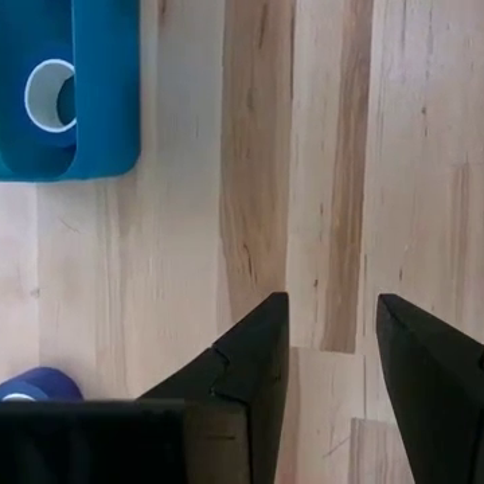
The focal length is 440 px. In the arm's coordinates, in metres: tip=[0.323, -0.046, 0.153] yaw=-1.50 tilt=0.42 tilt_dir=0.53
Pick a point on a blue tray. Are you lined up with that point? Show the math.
Blue tray: pixel (10, 73)
Going straight down, the gripper lands at: (364, 285)
Error right in the image: about -0.234 m
Error up in the image: about 0.143 m
Image right, in the arm's axes = (cos(yaw), sin(yaw)) = (cos(-1.50), sin(-1.50)) = (0.071, -0.997)
Image up, in the arm's axes = (-sin(yaw), cos(yaw)) = (0.997, 0.071)
Move = error right * image right + error up * image up = -0.234 * (0.071, -0.997) + 0.143 * (0.997, 0.071) = (0.126, 0.243) m
New position = tip + move = (0.323, -0.046) + (0.126, 0.243) = (0.449, 0.197) m
Length of the move = sqrt(0.126^2 + 0.243^2) = 0.274 m
Lined up (within 0.02 m)? 0.274 >= 0.02, so no
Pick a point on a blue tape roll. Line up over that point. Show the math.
Blue tape roll: pixel (39, 385)
Going straight down, the gripper lands at: (364, 285)
Error right in the image: about -0.214 m
Error up in the image: about -0.068 m
Image right, in the arm's axes = (cos(yaw), sin(yaw)) = (cos(-1.50), sin(-1.50)) = (0.071, -0.997)
Image up, in the arm's axes = (-sin(yaw), cos(yaw)) = (0.997, 0.071)
Move = error right * image right + error up * image up = -0.214 * (0.071, -0.997) + (-0.068) * (0.997, 0.071) = (-0.083, 0.209) m
New position = tip + move = (0.323, -0.046) + (-0.083, 0.209) = (0.240, 0.163) m
Length of the move = sqrt((-0.083)^2 + 0.209^2) = 0.225 m
Lined up before the move (within 0.02 m)? 0.225 >= 0.02, so no
